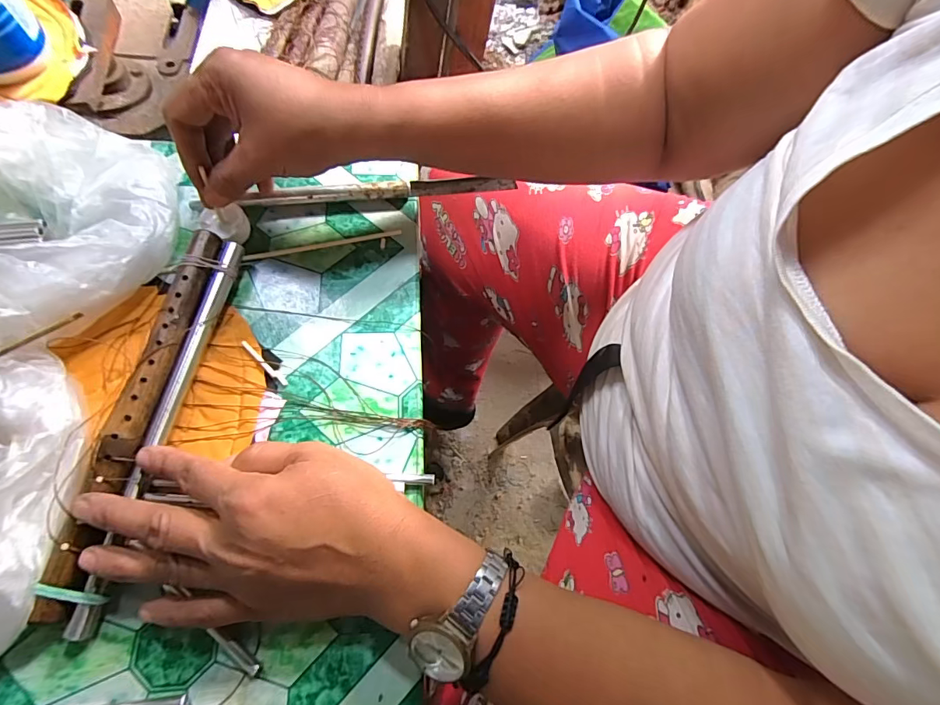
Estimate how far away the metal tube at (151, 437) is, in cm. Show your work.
Endpoints: (236, 242), (74, 643)
Physical size ≈ 25.6 cm
Size in the image = √((236 - 74)² + (643 - 242)²) = 432 px
Focal length ≈ 450 px
Depth = focal length × physical size / size in the image = 450 × 25.6 / 432 = 26.7 cm
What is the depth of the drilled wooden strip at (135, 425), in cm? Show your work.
Endpoints: (206, 232), (44, 624)
Physical size ≈ 24.5 cm
Size in the image = √((206 - 44)² + (624 - 232)²) = 424 px
Depth = focal length × physical size / size in the image = 450 × 24.5 / 424 = 26.0 cm
